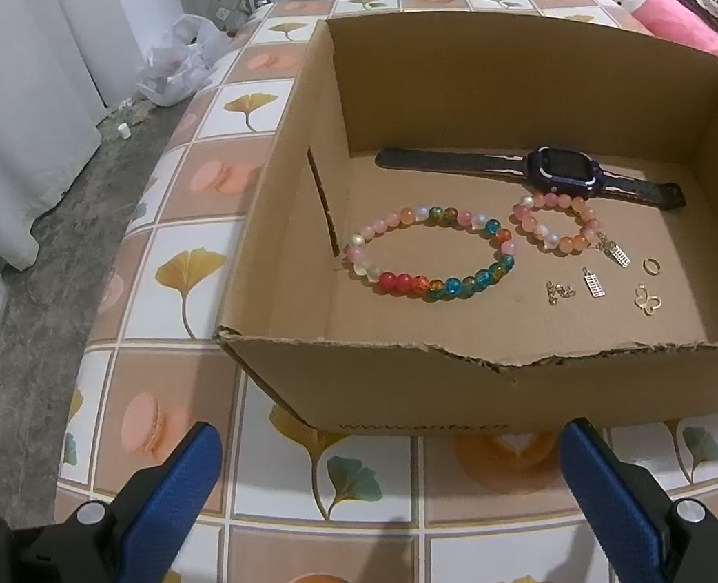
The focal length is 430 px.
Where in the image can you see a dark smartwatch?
(568,172)

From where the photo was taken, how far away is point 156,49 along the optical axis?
1.201 m

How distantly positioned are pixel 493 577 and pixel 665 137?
327 millimetres

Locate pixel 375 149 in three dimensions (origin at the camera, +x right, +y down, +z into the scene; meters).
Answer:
(0.012, -0.107, 0.308)

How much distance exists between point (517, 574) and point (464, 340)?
124mm

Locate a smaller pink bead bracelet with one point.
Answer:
[555,222]

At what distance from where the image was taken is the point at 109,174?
3.907 feet

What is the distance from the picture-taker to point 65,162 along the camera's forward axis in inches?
45.57

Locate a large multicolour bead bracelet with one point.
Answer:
(431,253)

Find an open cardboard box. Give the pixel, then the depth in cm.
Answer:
(499,395), 12.8 cm

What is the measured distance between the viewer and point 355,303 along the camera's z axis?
240 millimetres

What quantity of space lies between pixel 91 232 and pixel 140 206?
967 millimetres

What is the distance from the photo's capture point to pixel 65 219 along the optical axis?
1.128 metres

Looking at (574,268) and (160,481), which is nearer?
(160,481)

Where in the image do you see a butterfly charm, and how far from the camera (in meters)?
[649, 300], 0.214 meters

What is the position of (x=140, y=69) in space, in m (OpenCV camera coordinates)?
(-0.830, -0.828, 1.271)

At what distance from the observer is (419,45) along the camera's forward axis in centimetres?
23.5

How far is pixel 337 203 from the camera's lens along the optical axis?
25.4 centimetres

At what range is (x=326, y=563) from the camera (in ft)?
0.554

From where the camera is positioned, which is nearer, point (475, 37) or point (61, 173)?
point (475, 37)

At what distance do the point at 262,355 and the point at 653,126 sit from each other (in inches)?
12.51

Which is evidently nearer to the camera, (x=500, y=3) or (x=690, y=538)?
(x=690, y=538)
